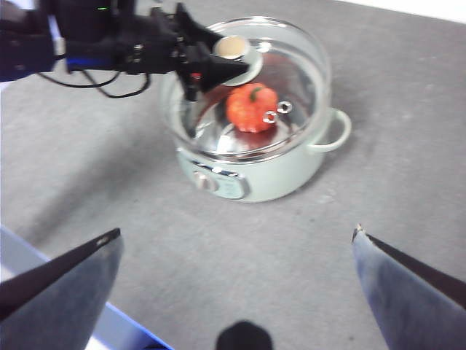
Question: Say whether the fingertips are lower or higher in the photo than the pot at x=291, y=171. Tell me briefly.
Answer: The fingertips are lower in the photo.

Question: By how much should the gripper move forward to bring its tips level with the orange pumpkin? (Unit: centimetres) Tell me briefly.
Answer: Looks like 39.3cm.

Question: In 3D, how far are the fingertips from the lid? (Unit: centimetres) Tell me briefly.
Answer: About 43.8cm.

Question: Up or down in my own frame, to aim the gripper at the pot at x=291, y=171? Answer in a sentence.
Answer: You'd move down.

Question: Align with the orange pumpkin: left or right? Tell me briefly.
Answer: Right!

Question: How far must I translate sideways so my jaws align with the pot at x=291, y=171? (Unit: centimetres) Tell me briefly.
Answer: Approximately 7.5cm right.

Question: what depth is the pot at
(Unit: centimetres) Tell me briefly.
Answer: Somewhere near 46.0cm.

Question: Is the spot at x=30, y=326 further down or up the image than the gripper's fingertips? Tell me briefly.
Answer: In the image, the spot at x=30, y=326 appears further down.

